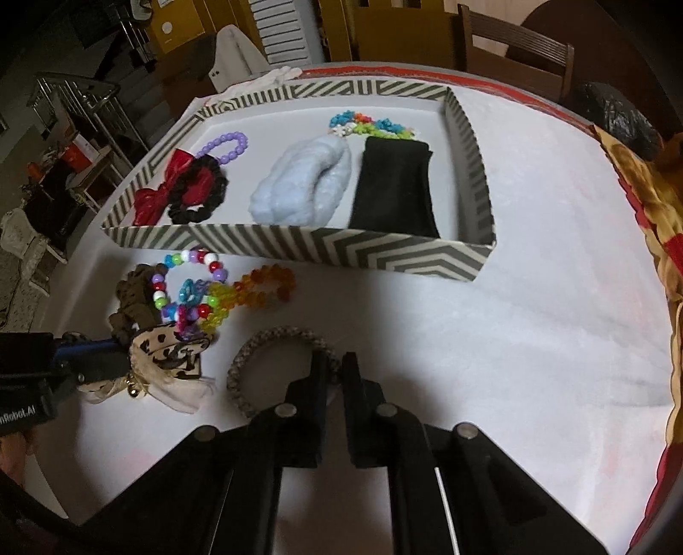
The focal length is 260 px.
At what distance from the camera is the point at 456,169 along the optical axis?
177mm

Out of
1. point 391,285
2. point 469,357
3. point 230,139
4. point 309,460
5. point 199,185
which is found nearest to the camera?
point 309,460

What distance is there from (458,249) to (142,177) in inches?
12.49

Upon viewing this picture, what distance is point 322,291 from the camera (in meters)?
0.152

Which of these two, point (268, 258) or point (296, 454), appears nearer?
point (296, 454)

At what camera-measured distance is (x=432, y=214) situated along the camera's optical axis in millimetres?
132

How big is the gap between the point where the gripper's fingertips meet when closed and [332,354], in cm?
0.5

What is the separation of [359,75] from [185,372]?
1.535 ft

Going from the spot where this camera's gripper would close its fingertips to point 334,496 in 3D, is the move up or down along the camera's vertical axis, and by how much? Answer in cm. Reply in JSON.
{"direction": "down", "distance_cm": 6.6}

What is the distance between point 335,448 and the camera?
0.113m

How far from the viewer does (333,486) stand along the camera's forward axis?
104 millimetres

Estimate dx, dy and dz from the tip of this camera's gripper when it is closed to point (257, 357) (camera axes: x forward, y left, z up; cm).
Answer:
(1.0, 4.2, 0.0)

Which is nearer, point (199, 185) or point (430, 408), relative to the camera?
point (430, 408)

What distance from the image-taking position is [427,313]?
0.446 ft

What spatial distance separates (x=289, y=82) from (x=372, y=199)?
0.391 metres

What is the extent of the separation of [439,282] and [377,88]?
23.5cm

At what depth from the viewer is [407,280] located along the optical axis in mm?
145

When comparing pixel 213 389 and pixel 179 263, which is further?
pixel 179 263

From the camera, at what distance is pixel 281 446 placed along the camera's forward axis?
0.064m

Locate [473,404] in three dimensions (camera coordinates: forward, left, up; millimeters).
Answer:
(110, -73, -57)

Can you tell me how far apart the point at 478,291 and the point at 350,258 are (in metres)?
0.078

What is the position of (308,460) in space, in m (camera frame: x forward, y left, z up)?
(0.061, 0.006, -0.046)

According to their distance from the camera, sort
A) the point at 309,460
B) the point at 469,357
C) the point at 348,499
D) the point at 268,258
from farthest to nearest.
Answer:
the point at 268,258, the point at 469,357, the point at 348,499, the point at 309,460

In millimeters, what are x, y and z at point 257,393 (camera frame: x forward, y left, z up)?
(131, 39, -55)

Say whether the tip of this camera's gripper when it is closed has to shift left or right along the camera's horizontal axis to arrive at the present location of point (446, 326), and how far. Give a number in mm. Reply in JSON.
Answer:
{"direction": "right", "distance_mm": 62}

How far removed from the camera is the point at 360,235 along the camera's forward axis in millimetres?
121

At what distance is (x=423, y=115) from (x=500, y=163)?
10.2 centimetres
